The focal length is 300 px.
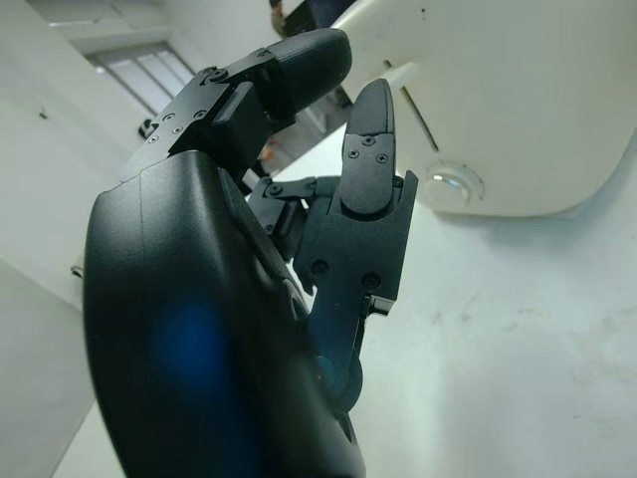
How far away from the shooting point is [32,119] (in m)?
1.761

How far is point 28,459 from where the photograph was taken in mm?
957

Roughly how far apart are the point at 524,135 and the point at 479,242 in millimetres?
83

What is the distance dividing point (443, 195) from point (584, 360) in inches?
4.46

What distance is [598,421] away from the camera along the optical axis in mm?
116

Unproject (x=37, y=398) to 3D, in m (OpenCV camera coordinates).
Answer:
(-1.040, 0.638, 1.090)

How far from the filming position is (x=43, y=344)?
1.216 metres

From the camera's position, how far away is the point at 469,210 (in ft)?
0.670

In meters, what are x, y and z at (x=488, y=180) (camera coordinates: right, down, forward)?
(0.107, -0.030, 0.179)

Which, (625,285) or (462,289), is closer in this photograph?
(625,285)

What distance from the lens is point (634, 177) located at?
166mm

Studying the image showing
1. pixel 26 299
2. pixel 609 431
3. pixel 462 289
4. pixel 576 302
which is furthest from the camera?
pixel 26 299

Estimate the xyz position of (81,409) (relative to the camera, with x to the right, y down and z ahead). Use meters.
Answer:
(-0.940, 0.731, 1.188)

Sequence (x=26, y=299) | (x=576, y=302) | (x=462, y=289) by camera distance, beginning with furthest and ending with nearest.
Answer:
1. (x=26, y=299)
2. (x=462, y=289)
3. (x=576, y=302)

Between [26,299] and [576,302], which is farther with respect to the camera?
[26,299]

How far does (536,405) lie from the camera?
134 mm

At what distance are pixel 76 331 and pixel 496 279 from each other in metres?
1.732

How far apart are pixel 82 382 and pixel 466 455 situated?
5.342ft

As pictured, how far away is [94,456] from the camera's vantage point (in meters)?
0.419

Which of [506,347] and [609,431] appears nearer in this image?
[609,431]

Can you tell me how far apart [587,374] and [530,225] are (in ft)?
0.312

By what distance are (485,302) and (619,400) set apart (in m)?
0.073

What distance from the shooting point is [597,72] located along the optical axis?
0.133 m
